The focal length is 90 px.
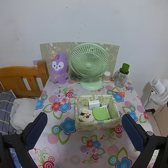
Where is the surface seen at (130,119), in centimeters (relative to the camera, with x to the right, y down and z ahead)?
(5.5, 4.2, 9.0)

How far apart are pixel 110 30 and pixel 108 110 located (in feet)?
1.743

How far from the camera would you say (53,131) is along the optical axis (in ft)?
1.264

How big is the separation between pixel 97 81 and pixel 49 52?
1.433 ft

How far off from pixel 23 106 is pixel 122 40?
0.880 metres

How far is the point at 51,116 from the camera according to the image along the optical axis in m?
0.455

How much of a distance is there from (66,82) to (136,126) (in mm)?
643

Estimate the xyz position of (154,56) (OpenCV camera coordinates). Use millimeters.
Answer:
(664, -269, 622)

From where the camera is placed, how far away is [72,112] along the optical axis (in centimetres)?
48.7

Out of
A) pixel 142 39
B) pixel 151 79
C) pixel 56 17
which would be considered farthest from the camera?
pixel 151 79

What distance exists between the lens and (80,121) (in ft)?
1.344

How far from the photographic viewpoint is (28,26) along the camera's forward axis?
464 millimetres

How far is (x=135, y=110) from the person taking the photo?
49.4 centimetres

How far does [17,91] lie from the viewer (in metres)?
0.823

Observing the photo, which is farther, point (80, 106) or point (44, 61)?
point (44, 61)

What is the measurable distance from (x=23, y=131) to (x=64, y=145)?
1.190 feet

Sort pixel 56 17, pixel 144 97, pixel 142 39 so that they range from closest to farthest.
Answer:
pixel 56 17
pixel 142 39
pixel 144 97

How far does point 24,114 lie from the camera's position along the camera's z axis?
1.615ft

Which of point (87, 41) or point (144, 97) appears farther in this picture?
point (144, 97)

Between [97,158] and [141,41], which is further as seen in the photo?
[141,41]

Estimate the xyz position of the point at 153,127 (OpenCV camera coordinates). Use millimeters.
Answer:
(1183, 719, 1029)

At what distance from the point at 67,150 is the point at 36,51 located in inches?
27.49

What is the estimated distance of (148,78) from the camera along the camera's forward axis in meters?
0.790
